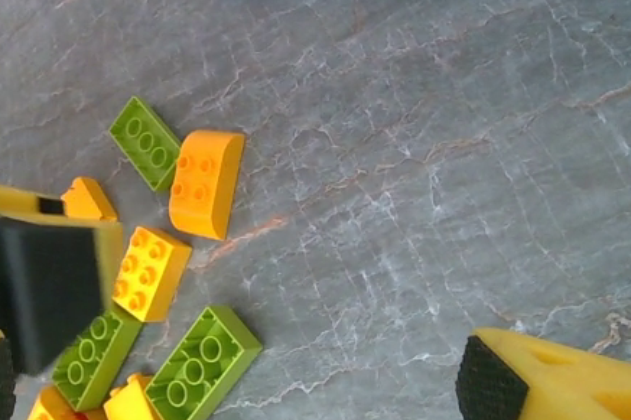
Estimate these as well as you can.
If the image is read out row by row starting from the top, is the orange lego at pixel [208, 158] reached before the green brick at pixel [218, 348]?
Yes
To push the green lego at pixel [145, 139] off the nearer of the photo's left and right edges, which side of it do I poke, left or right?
Right
